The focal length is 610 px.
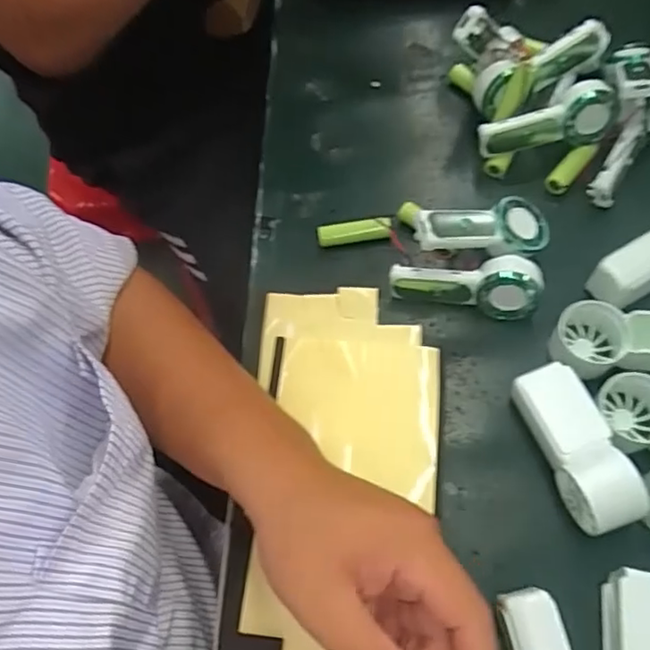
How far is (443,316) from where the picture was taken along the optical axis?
1.311 feet

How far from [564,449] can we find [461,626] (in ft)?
0.40

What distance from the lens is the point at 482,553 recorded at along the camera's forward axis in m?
0.34

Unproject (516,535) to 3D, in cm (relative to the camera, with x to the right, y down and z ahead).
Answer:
(10.9, 11.9, 34.4)

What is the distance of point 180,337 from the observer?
1.221 ft

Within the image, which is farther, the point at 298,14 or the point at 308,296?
the point at 298,14

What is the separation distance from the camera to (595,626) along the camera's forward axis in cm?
32.1

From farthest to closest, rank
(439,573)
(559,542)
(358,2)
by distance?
(358,2), (559,542), (439,573)

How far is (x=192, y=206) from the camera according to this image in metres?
0.71

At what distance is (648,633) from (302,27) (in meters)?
0.53

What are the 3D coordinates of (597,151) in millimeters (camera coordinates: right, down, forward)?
(192, -122, 427)

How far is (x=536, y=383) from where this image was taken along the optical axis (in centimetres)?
35.1

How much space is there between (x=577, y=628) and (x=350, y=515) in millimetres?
151

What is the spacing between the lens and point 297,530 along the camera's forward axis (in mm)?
279

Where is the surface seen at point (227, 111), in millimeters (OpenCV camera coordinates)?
(-103, -225, 644)

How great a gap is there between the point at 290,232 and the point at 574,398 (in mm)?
221

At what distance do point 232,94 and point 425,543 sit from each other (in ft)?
1.70

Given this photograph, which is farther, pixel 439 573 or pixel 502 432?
pixel 502 432

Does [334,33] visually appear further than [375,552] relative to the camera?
Yes

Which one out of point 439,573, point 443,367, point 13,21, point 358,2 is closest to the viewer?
point 439,573

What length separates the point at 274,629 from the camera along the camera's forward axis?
1.070 feet

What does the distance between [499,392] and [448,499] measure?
7.3cm

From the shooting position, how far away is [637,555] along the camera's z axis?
33.2cm
